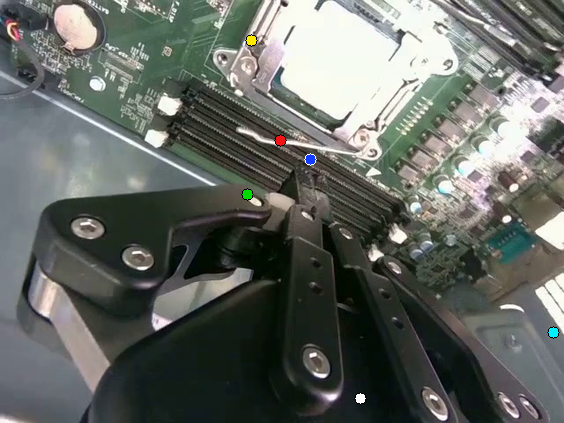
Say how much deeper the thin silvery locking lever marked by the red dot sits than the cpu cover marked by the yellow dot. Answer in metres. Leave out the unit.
0.032
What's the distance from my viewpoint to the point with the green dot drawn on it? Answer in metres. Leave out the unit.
0.112
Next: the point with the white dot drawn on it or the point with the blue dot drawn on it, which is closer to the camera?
point with the white dot drawn on it
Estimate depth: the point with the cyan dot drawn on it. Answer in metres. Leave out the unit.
0.179
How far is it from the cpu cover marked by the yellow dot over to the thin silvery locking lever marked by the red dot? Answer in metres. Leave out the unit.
0.053
